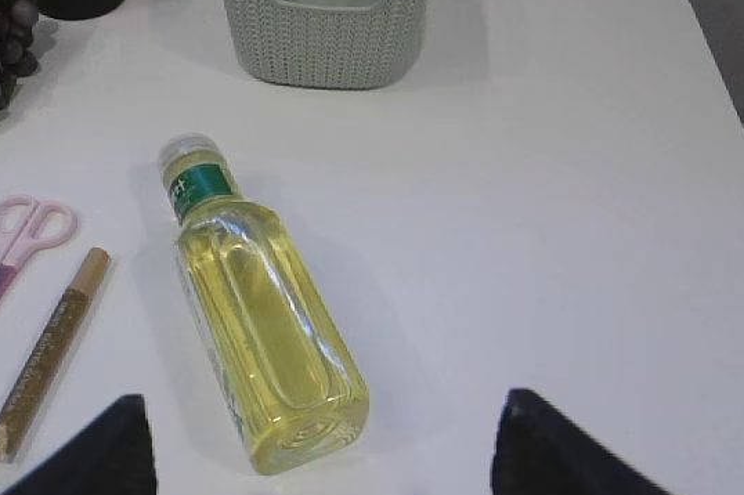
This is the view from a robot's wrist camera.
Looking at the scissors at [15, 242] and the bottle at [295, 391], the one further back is the scissors.
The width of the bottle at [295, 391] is 61 millimetres.
